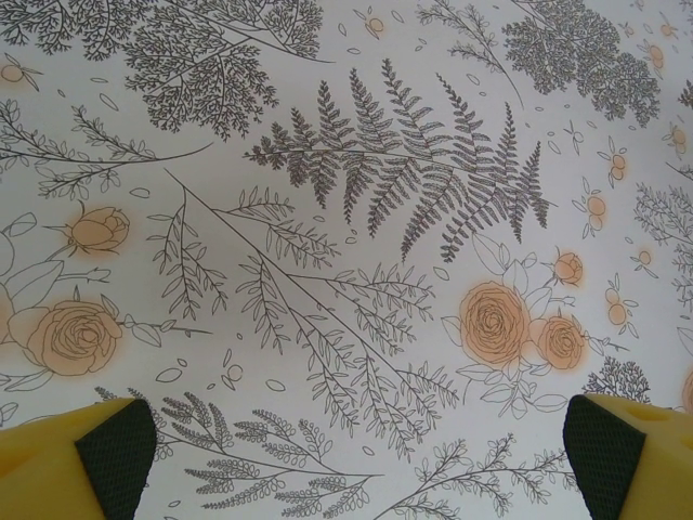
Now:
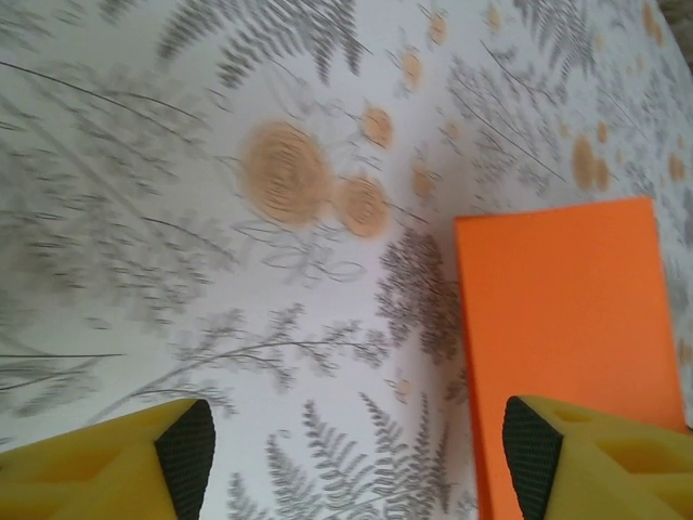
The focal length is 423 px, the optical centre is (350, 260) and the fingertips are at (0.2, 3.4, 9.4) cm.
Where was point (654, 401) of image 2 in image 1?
out of view
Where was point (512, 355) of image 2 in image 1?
out of view
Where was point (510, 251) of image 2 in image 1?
out of view
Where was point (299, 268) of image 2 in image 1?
[509, 401]
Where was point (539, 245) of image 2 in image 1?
out of view
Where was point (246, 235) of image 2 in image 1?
[465, 377]
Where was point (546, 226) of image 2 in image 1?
out of view
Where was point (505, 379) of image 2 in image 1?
out of view
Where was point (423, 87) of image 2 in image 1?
[610, 222]
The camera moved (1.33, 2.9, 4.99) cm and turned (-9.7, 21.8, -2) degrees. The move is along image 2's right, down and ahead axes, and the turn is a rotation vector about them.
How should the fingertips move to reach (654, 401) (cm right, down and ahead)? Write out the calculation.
In image 1: out of view, so can't triangulate
Depth ≈ 17.7 cm
Right of the camera ≈ 12.9 cm
Down from the camera ≈ 6.0 cm
Offset = (right, down, depth) − fingertips = (12.9, 6.0, 17.7) − (0.2, 3.4, 9.4) = (12.7, 2.6, 8.3) cm
If I closed now, would that point be between the fingertips? no
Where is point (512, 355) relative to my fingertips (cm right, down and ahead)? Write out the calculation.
In image 1: out of view, so can't triangulate
Depth ≈ 18.0 cm
Right of the camera = (x − centre x) × depth ÷ focal length = (512 − 350) × 18.0 ÷ 423 = 6.9 cm
Down from the camera = (y − centre y) × depth ÷ focal length = (355 − 260) × 18.0 ÷ 423 = 4.0 cm
Offset = (right, down, depth) − fingertips = (6.9, 4.0, 18.0) − (0.2, 3.4, 9.4) = (6.7, 0.6, 8.6) cm
If I closed now, would that point be between the fingertips? no
